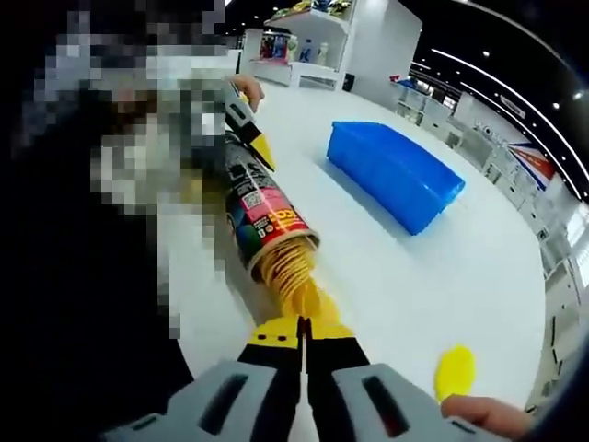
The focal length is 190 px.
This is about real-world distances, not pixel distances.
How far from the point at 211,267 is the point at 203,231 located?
49mm

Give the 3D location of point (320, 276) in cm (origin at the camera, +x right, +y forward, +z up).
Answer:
(1.6, 19.0, -5.6)

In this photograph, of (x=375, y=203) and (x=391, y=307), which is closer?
(x=391, y=307)

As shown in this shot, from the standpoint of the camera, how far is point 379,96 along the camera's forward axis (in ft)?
7.377

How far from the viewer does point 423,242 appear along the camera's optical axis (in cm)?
24.7

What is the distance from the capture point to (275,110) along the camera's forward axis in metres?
0.546

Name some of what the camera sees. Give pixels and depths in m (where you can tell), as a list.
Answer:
- box [397, 172]: 0.237 m
- lid [455, 371]

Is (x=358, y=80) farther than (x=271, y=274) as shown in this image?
Yes

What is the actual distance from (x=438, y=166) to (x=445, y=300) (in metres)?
0.255

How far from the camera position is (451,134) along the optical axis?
1.615 m

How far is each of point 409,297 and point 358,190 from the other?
0.183 meters

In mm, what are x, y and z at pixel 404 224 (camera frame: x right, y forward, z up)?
(145, 257, -4)

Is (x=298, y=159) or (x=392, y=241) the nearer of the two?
(x=392, y=241)

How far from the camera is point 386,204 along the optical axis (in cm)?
27.6

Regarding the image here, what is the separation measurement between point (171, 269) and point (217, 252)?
5.6 centimetres

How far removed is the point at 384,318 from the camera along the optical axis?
0.543 ft

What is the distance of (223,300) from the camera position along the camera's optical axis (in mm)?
156

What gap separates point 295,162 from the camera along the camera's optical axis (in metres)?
0.327
